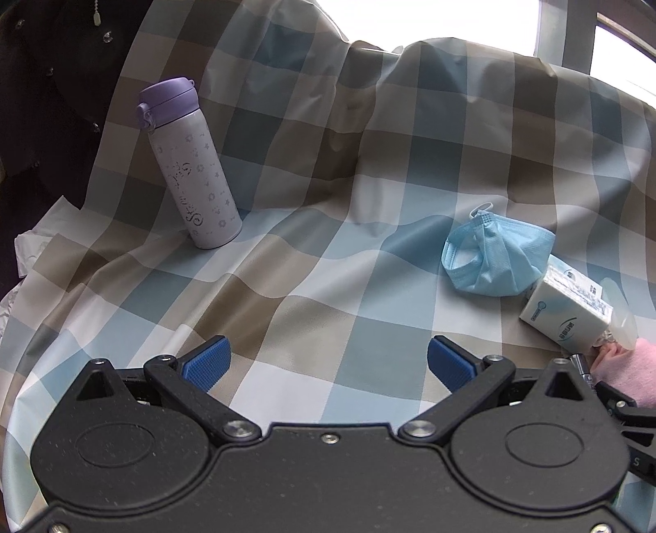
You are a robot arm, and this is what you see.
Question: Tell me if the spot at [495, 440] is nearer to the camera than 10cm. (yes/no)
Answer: Yes

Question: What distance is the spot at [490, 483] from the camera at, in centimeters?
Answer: 3.8cm

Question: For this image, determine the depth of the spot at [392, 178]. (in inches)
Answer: 13.4in

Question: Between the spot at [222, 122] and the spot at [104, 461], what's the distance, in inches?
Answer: 14.4in

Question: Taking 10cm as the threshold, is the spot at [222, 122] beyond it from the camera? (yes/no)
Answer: Yes

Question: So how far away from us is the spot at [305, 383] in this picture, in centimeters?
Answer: 20.2cm

